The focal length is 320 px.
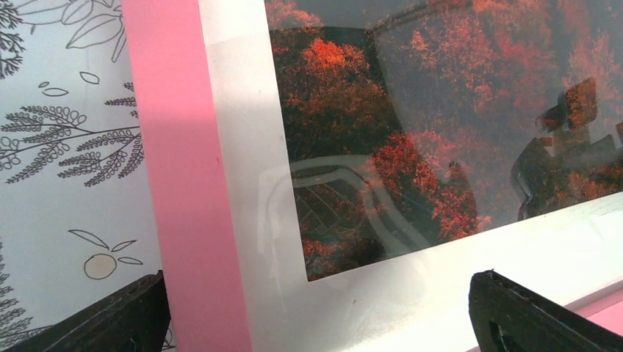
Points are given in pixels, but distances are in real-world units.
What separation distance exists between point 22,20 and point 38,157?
4.1cm

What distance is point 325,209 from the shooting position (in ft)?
0.370

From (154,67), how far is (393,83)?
83 mm

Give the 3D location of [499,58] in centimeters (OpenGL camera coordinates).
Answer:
(8.5, 5.3, -14.4)

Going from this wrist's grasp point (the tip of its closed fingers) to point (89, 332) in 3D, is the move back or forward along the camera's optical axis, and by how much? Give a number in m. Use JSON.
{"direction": "back", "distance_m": 0.032}

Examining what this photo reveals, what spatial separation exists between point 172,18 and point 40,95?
46mm

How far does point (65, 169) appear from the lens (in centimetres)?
9.5

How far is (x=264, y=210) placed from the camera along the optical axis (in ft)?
0.349

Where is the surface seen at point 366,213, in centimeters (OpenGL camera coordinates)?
(2.0, -1.4, -11.8)

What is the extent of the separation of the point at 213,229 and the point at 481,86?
126mm

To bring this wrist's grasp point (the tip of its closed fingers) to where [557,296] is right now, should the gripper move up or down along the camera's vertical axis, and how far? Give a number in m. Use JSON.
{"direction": "down", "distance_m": 0.024}

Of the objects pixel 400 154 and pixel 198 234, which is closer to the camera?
pixel 198 234

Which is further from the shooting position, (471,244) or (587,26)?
(587,26)

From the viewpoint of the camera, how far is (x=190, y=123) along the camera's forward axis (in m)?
0.090

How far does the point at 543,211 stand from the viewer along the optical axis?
0.151 metres

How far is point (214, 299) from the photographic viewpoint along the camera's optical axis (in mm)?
89

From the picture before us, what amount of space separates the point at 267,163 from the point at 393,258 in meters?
0.060

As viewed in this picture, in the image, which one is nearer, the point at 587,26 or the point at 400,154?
the point at 400,154

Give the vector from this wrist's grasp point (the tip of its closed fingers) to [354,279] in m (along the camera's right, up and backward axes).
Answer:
(0.013, -0.003, -0.020)

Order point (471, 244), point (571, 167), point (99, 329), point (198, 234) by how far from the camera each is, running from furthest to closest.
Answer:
point (571, 167)
point (471, 244)
point (198, 234)
point (99, 329)

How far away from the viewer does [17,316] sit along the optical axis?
8.9cm

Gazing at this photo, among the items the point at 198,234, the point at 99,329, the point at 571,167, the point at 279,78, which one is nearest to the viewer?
the point at 99,329

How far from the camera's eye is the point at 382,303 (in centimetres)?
11.9

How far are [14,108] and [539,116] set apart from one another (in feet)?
0.676

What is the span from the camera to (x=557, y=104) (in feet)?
0.517

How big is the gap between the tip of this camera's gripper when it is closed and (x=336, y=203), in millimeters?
32

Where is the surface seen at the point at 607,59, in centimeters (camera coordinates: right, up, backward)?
(16.0, 6.3, -17.1)
